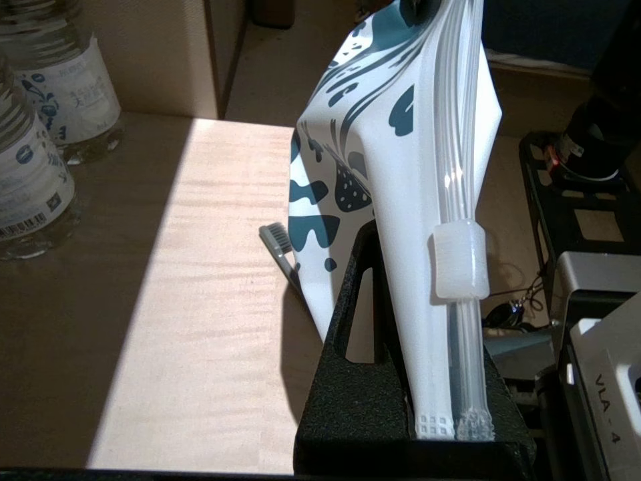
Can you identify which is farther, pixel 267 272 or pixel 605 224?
pixel 605 224

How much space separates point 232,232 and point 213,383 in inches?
4.15

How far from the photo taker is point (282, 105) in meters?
1.48

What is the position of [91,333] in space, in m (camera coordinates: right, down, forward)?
(-0.130, 0.053, 0.256)

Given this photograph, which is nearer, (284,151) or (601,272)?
(284,151)

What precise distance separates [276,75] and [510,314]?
4.197 feet

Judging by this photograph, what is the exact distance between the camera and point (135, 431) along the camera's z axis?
0.742 feet

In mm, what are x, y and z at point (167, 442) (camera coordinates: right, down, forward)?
(-78, 103, 224)

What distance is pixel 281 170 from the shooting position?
34.3 centimetres

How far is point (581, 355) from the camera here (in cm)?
40.6

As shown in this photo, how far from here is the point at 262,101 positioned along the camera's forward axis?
1482 millimetres

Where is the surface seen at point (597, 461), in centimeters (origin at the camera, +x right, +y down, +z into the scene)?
(25.0, 20.0, 36.7)

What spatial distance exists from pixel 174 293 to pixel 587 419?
38.4cm

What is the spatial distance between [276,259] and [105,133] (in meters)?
0.16

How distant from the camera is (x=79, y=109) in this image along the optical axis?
29.5 centimetres

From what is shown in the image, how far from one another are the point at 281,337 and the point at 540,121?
1453 mm

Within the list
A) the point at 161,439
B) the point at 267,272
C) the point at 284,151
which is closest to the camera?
the point at 161,439

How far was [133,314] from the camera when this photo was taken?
266 millimetres

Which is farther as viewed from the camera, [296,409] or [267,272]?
[267,272]

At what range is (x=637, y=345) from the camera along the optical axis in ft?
1.11

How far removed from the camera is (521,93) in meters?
1.33

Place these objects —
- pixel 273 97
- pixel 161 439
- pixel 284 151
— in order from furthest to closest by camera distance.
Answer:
pixel 273 97
pixel 284 151
pixel 161 439

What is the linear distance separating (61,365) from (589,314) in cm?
47.0
